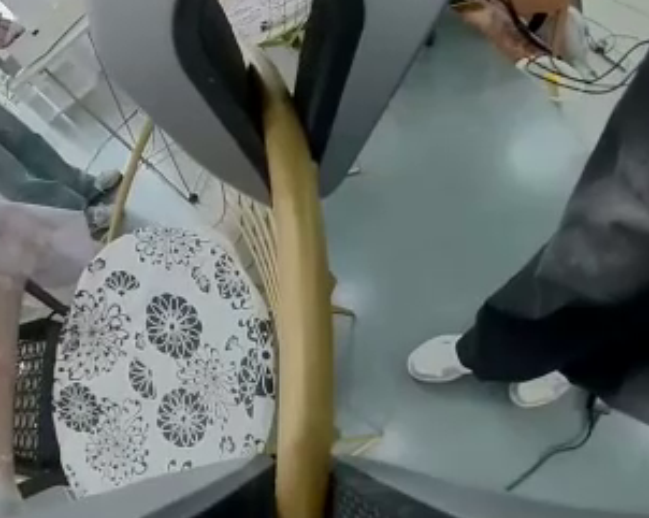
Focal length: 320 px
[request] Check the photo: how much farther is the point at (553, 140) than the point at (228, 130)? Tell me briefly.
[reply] Around 31.8 inches, I think.
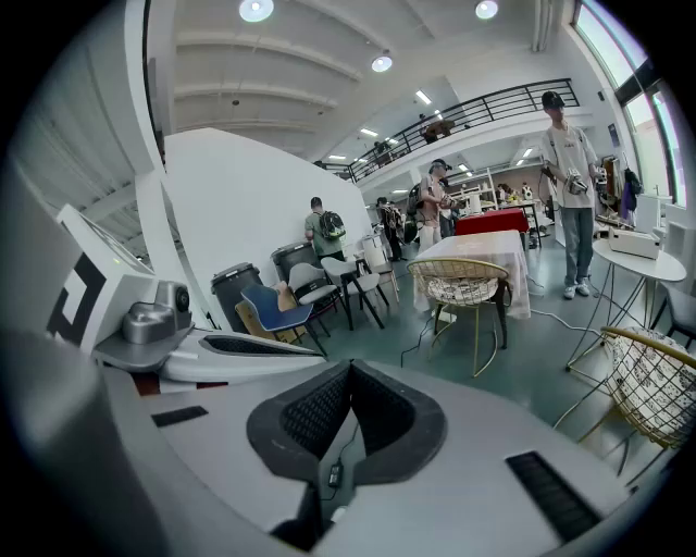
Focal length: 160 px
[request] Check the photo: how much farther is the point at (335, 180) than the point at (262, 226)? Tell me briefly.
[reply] Around 47.2 inches, I think.
